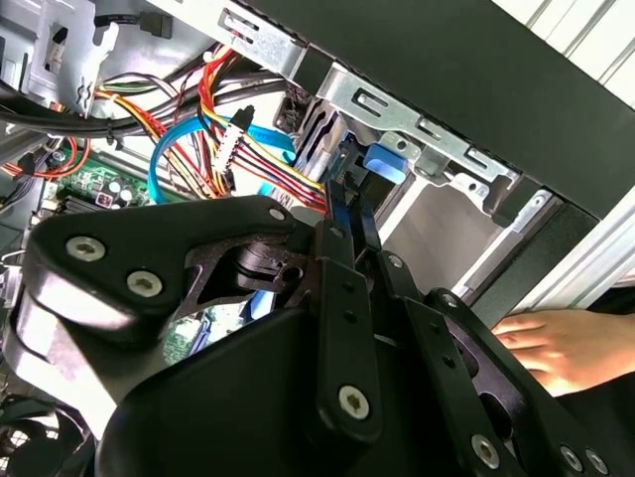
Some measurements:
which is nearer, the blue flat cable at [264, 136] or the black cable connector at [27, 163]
The blue flat cable

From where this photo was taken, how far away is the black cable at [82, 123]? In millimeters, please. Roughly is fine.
About 228 mm

